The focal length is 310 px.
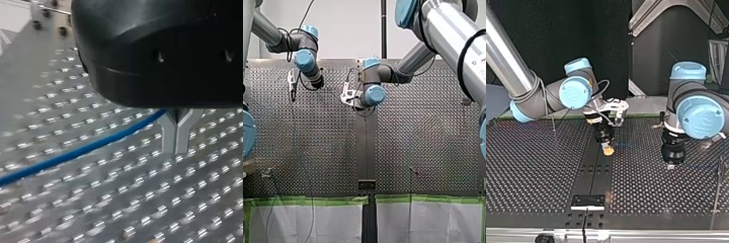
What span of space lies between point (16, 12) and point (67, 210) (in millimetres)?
294

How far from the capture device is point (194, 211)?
0.216 meters

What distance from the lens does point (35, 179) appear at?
220 mm

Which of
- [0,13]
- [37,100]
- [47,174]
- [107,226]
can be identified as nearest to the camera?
[107,226]

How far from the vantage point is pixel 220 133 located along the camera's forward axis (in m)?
0.278

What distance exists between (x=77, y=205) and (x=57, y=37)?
208mm

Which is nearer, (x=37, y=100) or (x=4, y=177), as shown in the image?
(x=4, y=177)

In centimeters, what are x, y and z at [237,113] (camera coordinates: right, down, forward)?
(11.7, -0.9, 30.2)

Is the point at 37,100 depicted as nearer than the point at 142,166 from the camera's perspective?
No

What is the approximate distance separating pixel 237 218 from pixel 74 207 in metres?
0.117

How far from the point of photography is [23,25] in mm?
388

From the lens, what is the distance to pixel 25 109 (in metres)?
0.267

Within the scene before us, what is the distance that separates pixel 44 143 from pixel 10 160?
1.06 inches

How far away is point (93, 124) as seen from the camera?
0.265m

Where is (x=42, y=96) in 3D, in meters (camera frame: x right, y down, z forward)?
(-0.069, -0.022, 0.281)

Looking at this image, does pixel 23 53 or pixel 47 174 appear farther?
pixel 23 53

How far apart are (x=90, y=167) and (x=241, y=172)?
124mm

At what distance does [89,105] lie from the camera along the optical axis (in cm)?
28.1

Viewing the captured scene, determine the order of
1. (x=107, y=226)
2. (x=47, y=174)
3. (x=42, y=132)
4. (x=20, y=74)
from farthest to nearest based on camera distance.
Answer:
1. (x=20, y=74)
2. (x=42, y=132)
3. (x=47, y=174)
4. (x=107, y=226)

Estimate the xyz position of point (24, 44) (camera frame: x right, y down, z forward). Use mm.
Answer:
(-99, -80, 333)

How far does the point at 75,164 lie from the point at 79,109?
6.0cm

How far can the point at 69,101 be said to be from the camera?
28.3 centimetres

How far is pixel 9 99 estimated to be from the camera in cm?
27.3
